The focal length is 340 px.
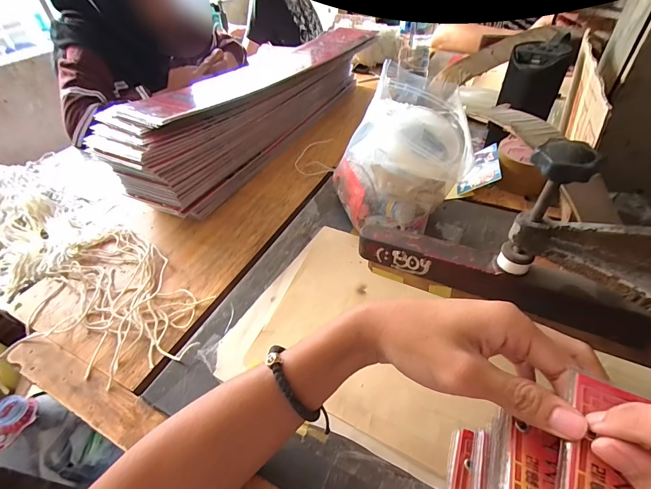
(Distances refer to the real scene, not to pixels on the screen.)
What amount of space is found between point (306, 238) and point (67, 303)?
286 millimetres

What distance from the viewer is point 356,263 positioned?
1.295 feet

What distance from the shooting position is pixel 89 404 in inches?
11.72

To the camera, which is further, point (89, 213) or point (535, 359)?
point (89, 213)

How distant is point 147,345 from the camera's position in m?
0.34

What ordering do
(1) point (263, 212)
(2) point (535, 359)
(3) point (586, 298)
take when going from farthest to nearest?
1. (1) point (263, 212)
2. (3) point (586, 298)
3. (2) point (535, 359)

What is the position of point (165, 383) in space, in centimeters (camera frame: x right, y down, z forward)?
(-14.5, 12.6, 30.4)

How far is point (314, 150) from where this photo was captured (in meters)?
0.60

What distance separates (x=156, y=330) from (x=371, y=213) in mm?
269

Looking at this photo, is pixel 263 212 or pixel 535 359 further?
pixel 263 212

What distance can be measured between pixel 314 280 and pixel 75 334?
0.26 meters

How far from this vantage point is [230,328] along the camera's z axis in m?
0.34

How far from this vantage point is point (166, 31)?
1.09 metres

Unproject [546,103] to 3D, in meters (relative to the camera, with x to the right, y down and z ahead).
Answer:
(0.314, -0.201, 0.476)

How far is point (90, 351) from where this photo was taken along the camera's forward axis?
0.34 m

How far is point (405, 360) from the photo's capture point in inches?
7.71

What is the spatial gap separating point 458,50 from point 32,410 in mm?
1431

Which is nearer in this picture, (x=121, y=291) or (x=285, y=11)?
(x=121, y=291)

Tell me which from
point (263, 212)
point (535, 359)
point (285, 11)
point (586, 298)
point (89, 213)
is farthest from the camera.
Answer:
point (285, 11)

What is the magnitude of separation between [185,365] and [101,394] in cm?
7.6

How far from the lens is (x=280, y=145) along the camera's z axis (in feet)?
2.03

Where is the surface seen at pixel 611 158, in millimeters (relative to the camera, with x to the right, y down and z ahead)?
(346, -105, 406)

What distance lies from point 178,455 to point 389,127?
352mm
